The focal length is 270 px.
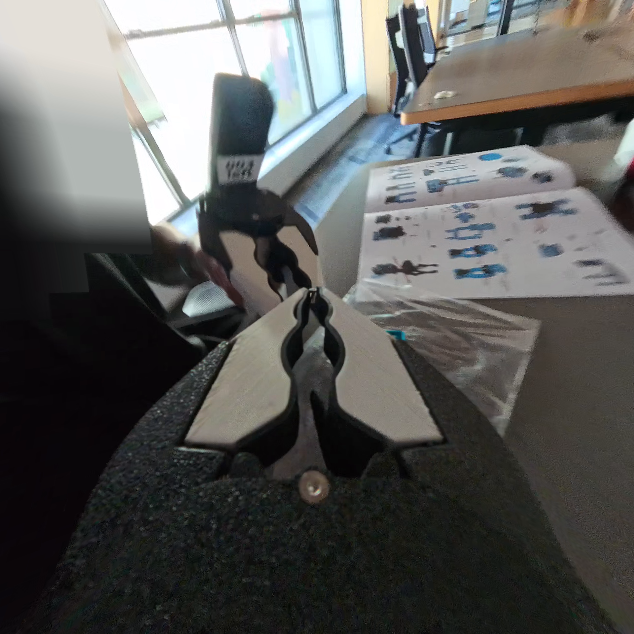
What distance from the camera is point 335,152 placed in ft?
10.61

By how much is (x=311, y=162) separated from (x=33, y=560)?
10.769 feet

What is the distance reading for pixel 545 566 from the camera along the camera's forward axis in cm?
4.5

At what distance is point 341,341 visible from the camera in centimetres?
9.5

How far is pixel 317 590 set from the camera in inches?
1.56

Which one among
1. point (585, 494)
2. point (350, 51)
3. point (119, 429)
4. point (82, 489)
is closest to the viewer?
point (585, 494)

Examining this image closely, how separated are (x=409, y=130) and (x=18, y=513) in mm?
4053

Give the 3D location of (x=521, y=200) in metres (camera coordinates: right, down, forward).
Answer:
(0.281, -0.160, 0.365)

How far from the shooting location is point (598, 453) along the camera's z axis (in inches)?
6.59

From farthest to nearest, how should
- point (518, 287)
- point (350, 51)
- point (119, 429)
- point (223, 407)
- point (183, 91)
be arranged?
point (350, 51) > point (183, 91) > point (518, 287) > point (119, 429) > point (223, 407)

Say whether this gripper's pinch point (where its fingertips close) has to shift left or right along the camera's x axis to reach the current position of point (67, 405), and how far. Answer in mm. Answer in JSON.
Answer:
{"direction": "left", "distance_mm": 195}

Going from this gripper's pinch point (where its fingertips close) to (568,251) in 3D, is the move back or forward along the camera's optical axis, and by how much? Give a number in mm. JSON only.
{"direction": "forward", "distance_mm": 141}

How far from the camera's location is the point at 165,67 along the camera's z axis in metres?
1.66

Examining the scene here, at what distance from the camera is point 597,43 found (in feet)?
3.18

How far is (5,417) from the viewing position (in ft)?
0.58

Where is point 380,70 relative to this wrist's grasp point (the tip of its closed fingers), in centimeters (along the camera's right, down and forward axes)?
(87.6, -338.5, 351.2)

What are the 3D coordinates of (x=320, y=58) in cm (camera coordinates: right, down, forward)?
(4.7, -321.2, 331.1)

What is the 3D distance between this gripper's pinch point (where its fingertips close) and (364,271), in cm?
20.9

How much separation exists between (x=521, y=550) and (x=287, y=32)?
12.837 ft

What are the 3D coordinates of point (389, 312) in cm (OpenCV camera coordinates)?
(7.8, -0.4, 28.7)

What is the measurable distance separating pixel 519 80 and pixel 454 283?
1009 millimetres

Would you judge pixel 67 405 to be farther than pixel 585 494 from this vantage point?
Yes

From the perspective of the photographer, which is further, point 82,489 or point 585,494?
point 82,489

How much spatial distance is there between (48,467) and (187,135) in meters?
2.31

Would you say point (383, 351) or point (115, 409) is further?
point (115, 409)

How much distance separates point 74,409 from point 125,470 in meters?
0.22

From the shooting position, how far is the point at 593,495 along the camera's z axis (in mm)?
154
